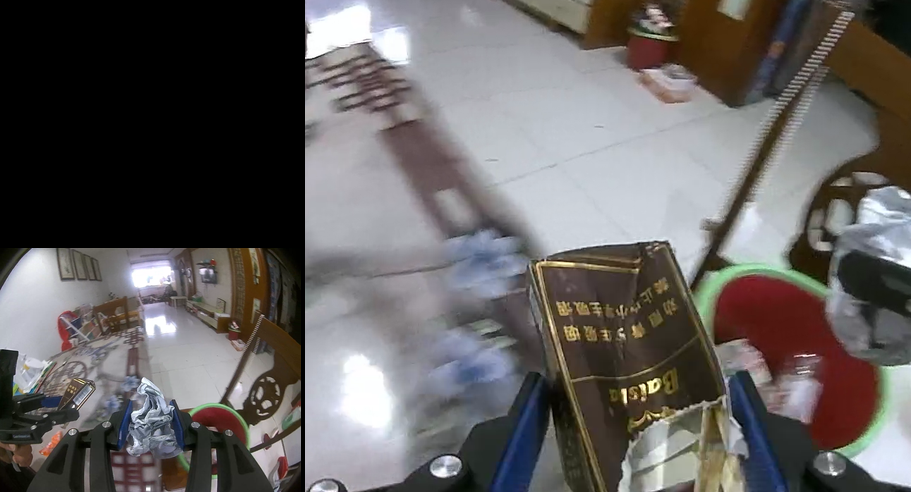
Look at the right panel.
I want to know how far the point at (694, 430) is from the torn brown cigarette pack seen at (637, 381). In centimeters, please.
Approximately 2.0 cm

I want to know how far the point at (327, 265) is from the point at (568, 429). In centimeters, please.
Approximately 27.7 cm

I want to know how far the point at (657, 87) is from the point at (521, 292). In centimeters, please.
Approximately 201.0 cm

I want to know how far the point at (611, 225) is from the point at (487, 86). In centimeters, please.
Approximately 102.4 cm

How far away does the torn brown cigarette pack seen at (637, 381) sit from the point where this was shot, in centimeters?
Approximately 11.1 cm

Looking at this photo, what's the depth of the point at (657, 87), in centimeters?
Approximately 210.4 cm

